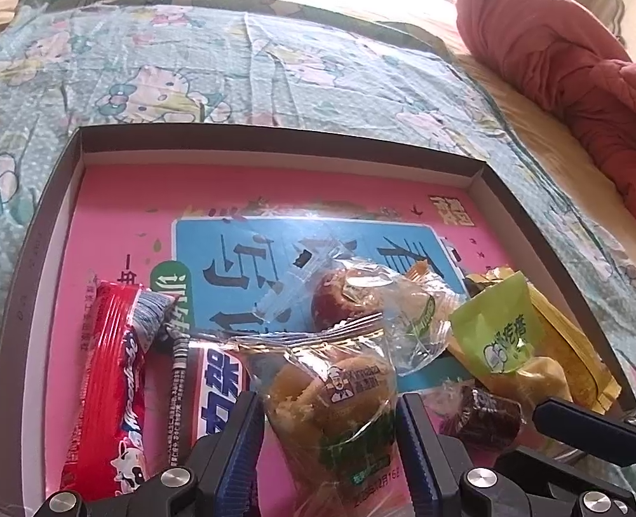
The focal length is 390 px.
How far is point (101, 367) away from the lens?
0.347ft

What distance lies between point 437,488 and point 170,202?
19.0cm

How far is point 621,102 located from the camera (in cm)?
50.4

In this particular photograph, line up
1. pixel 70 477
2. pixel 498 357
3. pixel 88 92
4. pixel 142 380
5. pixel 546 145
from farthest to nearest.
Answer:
1. pixel 546 145
2. pixel 88 92
3. pixel 498 357
4. pixel 142 380
5. pixel 70 477

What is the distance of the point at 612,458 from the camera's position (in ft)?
0.382

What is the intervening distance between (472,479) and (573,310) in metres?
0.199

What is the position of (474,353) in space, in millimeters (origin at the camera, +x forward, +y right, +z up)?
(153, 66, -39)

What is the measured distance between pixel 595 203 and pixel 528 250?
0.294m

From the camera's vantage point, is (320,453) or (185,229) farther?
(185,229)

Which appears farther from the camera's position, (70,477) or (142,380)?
(142,380)

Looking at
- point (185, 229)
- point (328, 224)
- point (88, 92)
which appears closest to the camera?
point (185, 229)

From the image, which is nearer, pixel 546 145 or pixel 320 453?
pixel 320 453

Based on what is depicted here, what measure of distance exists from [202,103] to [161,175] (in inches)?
4.02

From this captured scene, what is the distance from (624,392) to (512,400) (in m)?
0.100

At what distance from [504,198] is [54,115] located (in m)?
0.347

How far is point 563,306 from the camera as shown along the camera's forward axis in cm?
22.2

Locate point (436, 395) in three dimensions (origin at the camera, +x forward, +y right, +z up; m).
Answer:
(0.165, 0.054, -0.062)

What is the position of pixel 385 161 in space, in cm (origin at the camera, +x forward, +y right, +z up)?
(27.1, 4.8, 6.9)

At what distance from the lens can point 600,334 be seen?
19.4 cm

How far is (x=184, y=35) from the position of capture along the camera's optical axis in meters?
0.367

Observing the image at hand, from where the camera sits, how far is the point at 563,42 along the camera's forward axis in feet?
1.841

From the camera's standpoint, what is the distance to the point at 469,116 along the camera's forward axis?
457mm

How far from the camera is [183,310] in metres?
0.164
